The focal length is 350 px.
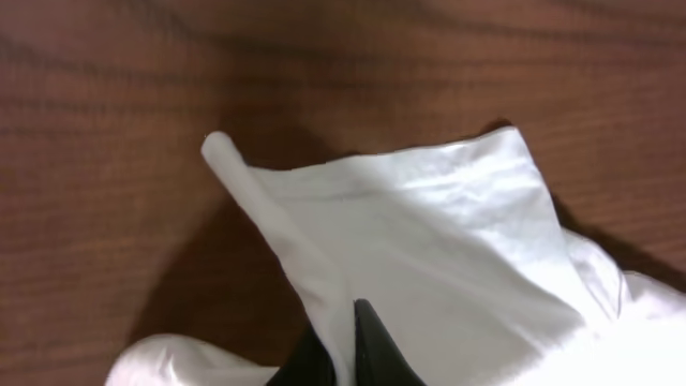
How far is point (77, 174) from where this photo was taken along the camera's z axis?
161 millimetres

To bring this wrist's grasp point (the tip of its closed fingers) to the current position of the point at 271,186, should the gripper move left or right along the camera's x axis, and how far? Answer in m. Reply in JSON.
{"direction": "left", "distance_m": 0.035}

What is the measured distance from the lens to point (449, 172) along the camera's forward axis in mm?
176

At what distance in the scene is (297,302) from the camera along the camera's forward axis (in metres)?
0.18

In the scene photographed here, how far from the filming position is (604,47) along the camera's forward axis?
18.7 cm

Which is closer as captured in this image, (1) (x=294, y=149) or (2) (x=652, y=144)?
(1) (x=294, y=149)

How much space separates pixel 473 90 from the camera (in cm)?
18.1

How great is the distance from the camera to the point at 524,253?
0.599 feet

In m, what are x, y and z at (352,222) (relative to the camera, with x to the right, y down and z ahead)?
(0.003, 0.014, 0.173)

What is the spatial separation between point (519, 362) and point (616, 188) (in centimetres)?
11.2

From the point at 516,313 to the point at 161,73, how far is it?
21.7 centimetres

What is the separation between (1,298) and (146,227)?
7.2 cm

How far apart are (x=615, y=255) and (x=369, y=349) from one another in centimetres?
20.0

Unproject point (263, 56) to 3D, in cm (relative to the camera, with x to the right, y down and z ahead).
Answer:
(-4.0, -6.6, 16.7)

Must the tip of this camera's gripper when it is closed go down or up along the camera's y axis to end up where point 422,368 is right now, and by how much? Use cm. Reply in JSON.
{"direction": "down", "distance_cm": 5.7}

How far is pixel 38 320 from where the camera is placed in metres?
0.16

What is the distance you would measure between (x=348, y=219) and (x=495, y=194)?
0.08 metres

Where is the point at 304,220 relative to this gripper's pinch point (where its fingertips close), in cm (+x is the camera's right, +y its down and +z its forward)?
(-1.9, -2.1, 7.4)

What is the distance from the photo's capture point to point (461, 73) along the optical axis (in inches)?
7.05

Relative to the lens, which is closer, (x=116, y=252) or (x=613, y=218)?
(x=116, y=252)

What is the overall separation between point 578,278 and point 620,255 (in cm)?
3.5

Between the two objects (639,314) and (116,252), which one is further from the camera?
(639,314)

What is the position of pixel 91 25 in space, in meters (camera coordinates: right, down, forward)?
(-0.116, -0.077, 0.158)

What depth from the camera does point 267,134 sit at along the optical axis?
0.558 ft

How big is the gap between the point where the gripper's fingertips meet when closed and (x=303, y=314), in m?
0.09
